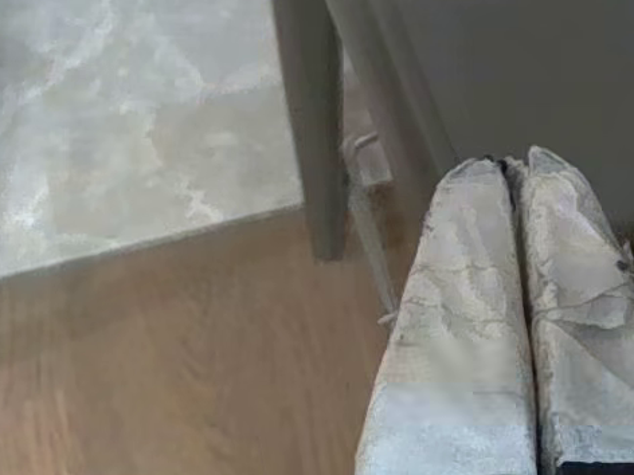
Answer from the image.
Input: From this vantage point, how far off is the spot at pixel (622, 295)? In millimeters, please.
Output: ~100 mm
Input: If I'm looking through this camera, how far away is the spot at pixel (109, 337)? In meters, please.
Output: ~0.848 m
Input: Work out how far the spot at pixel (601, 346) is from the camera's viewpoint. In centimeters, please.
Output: ~9.4 cm
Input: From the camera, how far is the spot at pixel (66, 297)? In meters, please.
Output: ~0.874 m
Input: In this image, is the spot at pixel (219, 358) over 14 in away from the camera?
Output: yes
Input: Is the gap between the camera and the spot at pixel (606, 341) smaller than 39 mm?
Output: no
